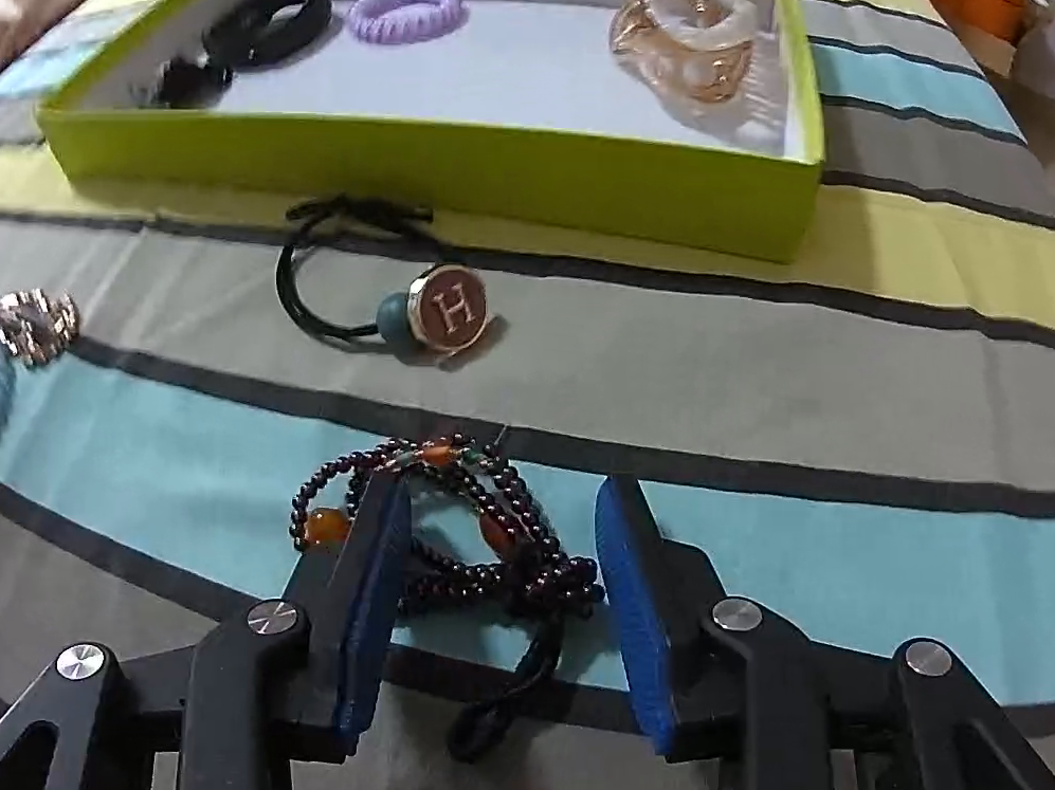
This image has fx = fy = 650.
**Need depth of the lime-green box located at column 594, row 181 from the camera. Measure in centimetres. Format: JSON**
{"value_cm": 15.6}

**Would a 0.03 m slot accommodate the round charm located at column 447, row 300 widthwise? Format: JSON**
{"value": true}

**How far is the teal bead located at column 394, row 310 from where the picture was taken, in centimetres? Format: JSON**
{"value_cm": 14.9}

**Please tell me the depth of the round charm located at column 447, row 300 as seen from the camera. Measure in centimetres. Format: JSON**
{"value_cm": 14.9}

